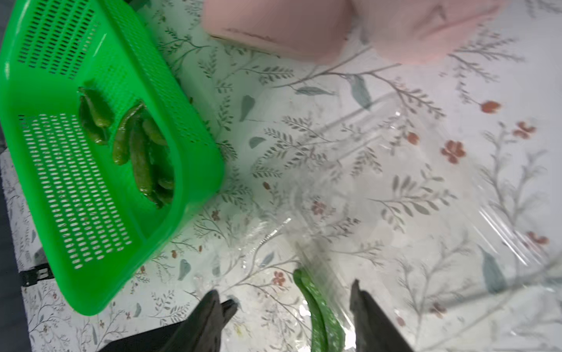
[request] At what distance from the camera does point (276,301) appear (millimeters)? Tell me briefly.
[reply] The depth at point (276,301) is 303 mm.
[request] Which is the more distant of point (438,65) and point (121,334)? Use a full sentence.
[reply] Between point (438,65) and point (121,334), the one lying at greater depth is point (121,334).
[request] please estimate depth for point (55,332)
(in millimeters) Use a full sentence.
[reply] Relative to the camera, point (55,332) sits at a depth of 568 mm.
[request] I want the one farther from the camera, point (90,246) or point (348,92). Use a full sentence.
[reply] Seen from the camera, of point (90,246) and point (348,92) the further one is point (90,246).
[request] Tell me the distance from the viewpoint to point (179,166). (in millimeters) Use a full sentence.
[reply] Relative to the camera, point (179,166) sits at a depth of 225 mm.
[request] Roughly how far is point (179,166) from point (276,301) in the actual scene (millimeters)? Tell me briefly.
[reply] The distance of point (179,166) from point (276,301) is about 178 mm.
